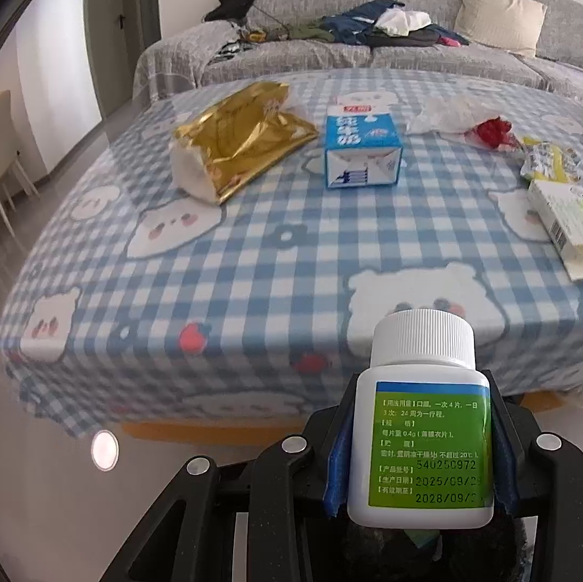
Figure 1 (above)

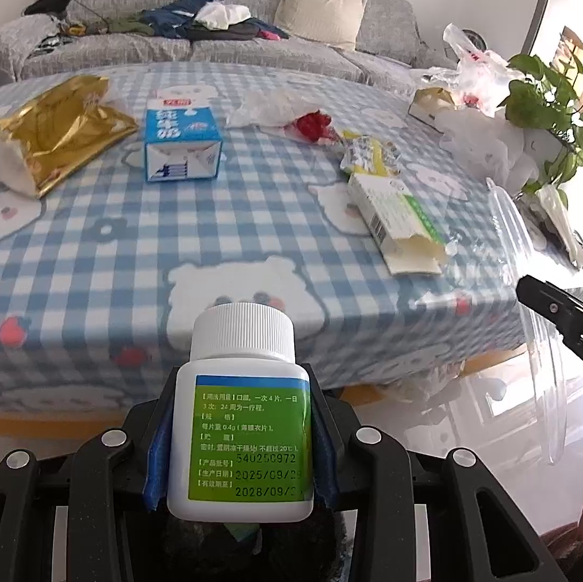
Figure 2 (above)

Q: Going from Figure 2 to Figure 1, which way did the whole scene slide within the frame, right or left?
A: right
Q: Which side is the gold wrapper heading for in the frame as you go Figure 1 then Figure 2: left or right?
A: left
